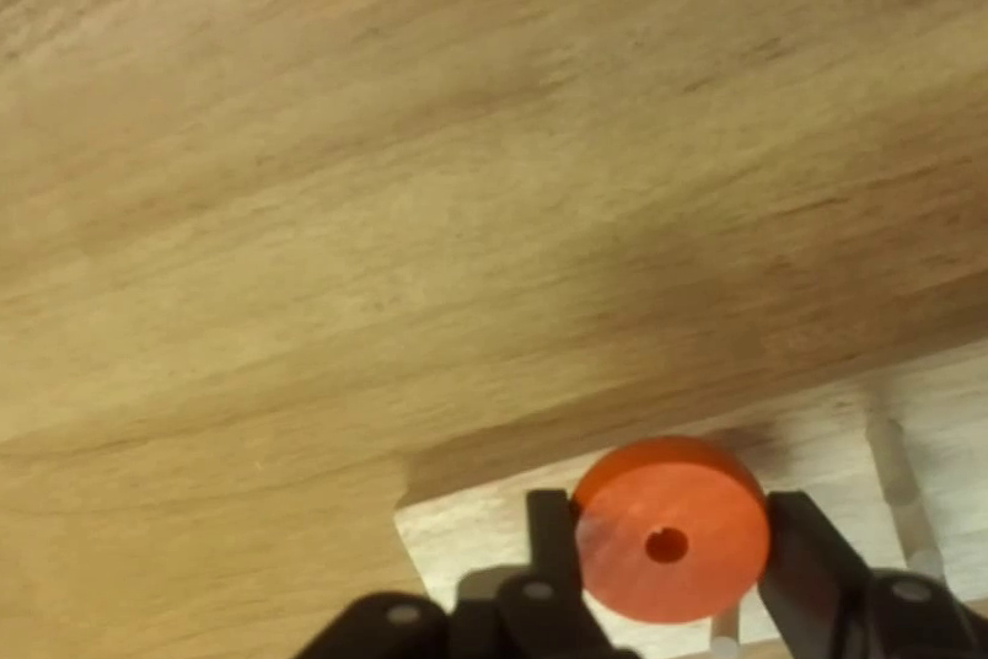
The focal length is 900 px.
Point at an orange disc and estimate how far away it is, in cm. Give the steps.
Location: (672, 510)
Edge pixels: (659, 438), (685, 621)
Apparent size = √((685 - 659)² + (621 - 438)²) = 185 px
Actual size ≈ 3.4 cm
Distance from the camera = focal length · actual size / apparent size = 900 · 3.4 / 185 = 16.5 cm
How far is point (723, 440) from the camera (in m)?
0.185
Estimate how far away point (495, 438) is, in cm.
21.1
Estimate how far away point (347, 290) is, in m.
0.205
